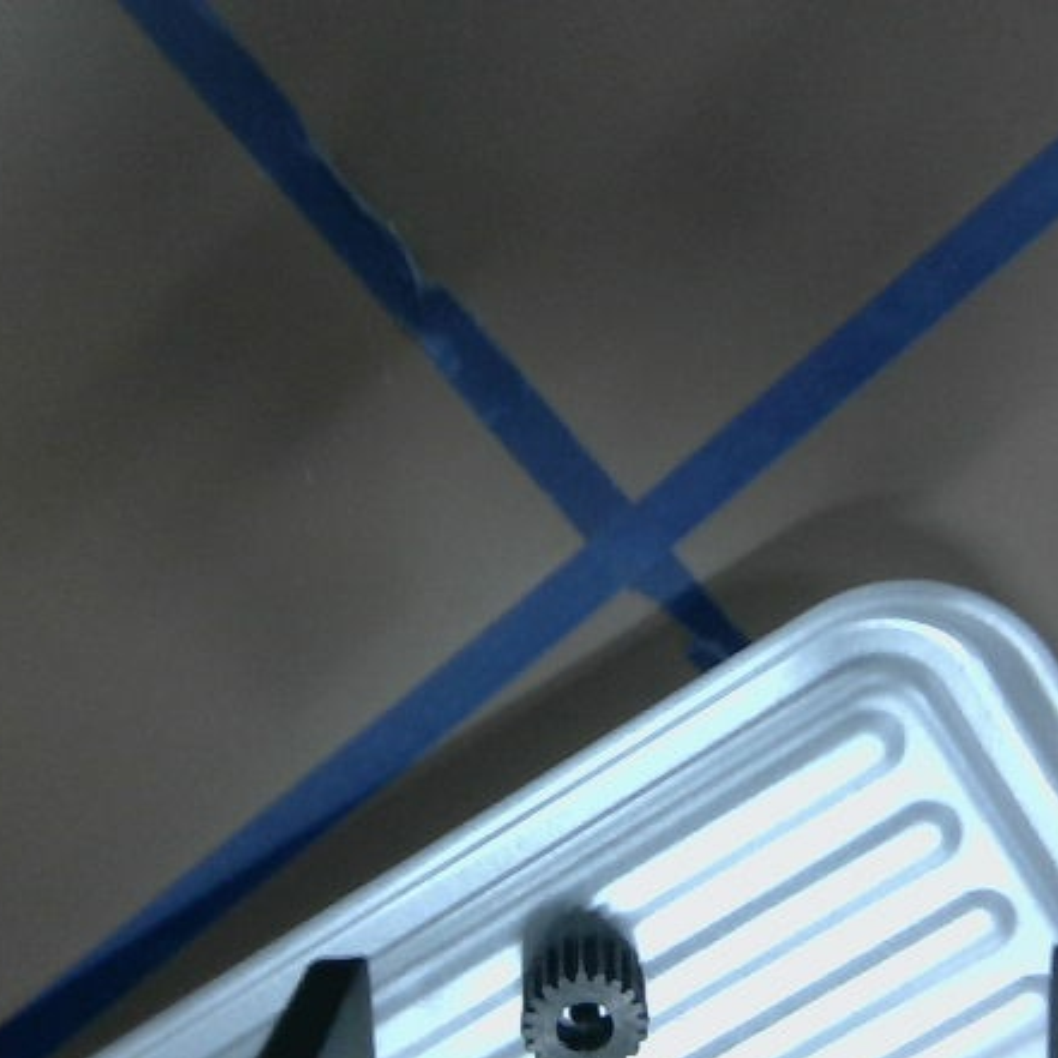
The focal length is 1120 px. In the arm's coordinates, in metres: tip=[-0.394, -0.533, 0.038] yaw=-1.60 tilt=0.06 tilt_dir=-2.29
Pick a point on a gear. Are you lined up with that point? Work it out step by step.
Gear: pixel (586, 1013)
Going straight down, the gripper lands at: (679, 874)
Offset right in the image ~ -0.016 m
Offset up in the image ~ -0.020 m
Image right, in the arm's axes = (cos(yaw), sin(yaw)) = (cos(-1.60), sin(-1.60)) = (-0.029, -1.000)
Image up, in the arm's axes = (-sin(yaw), cos(yaw)) = (1.000, -0.029)
Move = offset right * image right + offset up * image up = -0.016 * (-0.029, -1.000) + (-0.020) * (1.000, -0.029) = (-0.020, 0.017) m
Goal = tip + move = (-0.394, -0.533) + (-0.020, 0.017) = (-0.414, -0.516) m
Distance to move = sqrt((-0.020)**2 + 0.017**2) = 0.026 m
Lined up (within 0.02 m)? 0.026 >= 0.02, so no
